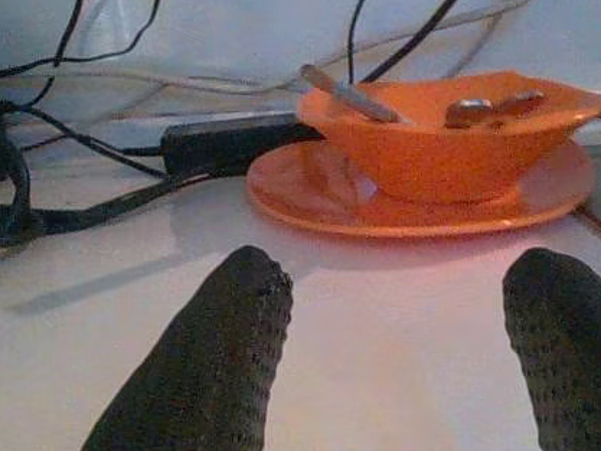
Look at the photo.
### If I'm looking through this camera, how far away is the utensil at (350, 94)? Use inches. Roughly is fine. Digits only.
11

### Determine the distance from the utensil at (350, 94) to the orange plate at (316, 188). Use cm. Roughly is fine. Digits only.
12

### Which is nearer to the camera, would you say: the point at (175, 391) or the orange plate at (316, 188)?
point at (175, 391)

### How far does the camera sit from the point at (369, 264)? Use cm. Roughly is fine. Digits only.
28

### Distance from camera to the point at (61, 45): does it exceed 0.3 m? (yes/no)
yes

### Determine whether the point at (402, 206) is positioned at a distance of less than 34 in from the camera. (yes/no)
yes

